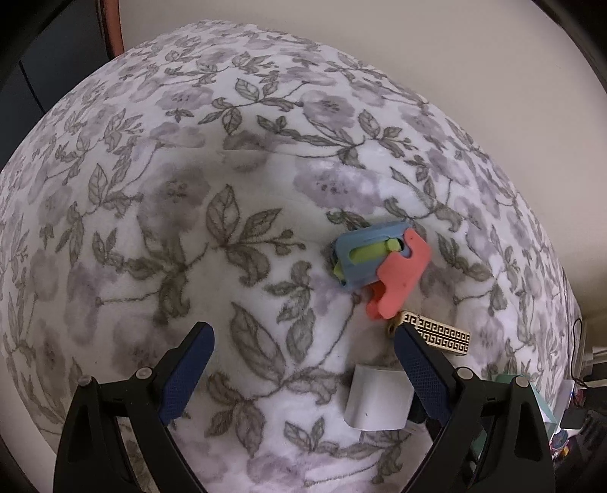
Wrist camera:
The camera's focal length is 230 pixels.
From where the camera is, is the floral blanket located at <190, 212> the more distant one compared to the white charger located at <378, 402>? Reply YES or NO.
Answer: YES
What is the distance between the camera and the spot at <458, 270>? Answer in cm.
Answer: Roughly 18.3 centimetres.
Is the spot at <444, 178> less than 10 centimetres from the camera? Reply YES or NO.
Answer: NO
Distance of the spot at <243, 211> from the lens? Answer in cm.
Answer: About 16.5 centimetres from the camera.
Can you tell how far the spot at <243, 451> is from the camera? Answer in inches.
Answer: About 4.6 inches from the camera.
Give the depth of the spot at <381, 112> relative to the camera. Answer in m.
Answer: 0.233 metres from the camera.
